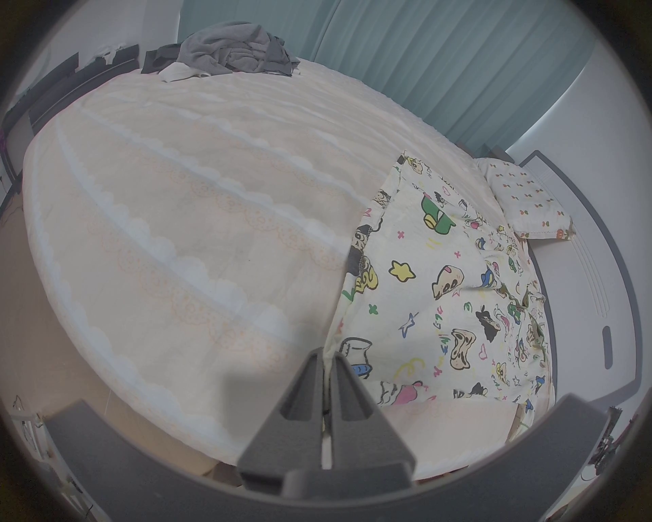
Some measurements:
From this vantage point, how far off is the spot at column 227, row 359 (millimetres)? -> 83 millimetres
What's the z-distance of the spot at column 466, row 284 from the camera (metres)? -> 0.154 metres
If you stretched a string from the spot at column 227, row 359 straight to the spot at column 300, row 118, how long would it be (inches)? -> 12.4 inches
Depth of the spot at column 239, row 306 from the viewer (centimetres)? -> 9.8 centimetres
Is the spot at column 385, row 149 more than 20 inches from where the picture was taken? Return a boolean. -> false
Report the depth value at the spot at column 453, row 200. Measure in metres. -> 0.282 metres
